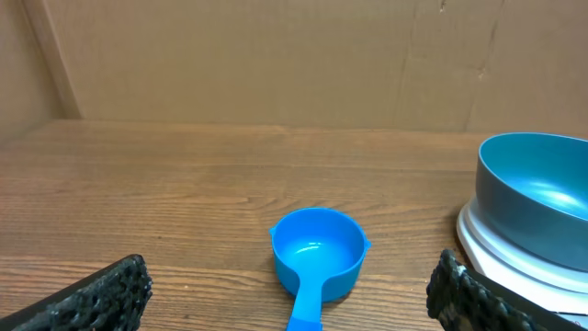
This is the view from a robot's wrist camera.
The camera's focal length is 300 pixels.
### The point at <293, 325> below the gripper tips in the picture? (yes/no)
Yes.

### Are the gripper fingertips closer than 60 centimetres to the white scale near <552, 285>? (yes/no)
yes

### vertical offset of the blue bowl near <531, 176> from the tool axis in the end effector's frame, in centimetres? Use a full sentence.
The gripper's vertical error to the blue bowl near <531, 176>, expressed in its own frame, is 9.1 centimetres down.

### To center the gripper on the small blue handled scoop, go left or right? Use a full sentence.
With the gripper as reference, the small blue handled scoop sits to the right.

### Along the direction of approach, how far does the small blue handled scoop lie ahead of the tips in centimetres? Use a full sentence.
Projected onto the approach axis, the distance from the fingertips to the small blue handled scoop comes to 17.9 centimetres.

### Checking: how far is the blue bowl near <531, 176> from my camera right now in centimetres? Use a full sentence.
From the lens, the blue bowl near <531, 176> is about 34.8 centimetres away.

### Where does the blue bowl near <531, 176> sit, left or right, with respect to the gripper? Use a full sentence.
To line up with the blue bowl near <531, 176>, the gripper must shift right.

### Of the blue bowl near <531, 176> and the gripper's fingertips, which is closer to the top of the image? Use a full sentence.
The blue bowl near <531, 176> is nearer the top of the image than the gripper's fingertips.

